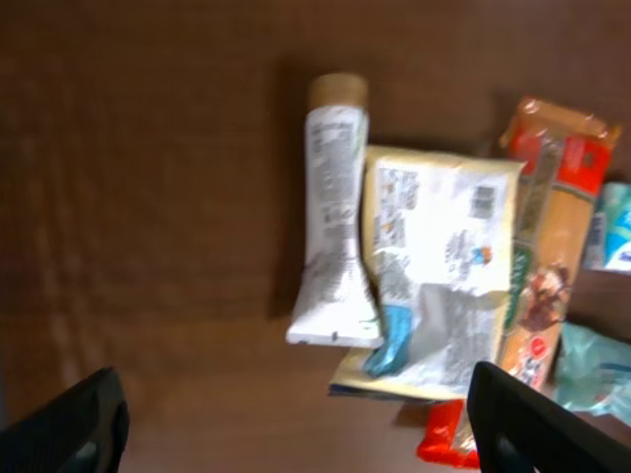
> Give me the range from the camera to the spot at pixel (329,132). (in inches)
Relative to the camera, the spot at pixel (329,132) sits at a depth of 12.8 inches.
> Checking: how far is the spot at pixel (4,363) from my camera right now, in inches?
The distance between the lens and the spot at pixel (4,363) is 13.4 inches.
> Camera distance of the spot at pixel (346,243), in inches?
Looking through the camera, the spot at pixel (346,243) is about 12.7 inches away.
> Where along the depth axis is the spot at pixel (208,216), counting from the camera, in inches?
The camera sees the spot at pixel (208,216) at a depth of 14.2 inches.
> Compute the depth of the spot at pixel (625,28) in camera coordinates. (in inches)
Relative to the camera, the spot at pixel (625,28) sits at a depth of 15.9 inches.
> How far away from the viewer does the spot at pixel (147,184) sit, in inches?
The camera sees the spot at pixel (147,184) at a depth of 14.0 inches.
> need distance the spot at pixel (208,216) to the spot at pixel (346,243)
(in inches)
Between the spot at pixel (208,216) and the spot at pixel (346,243), the distance is 4.8 inches.
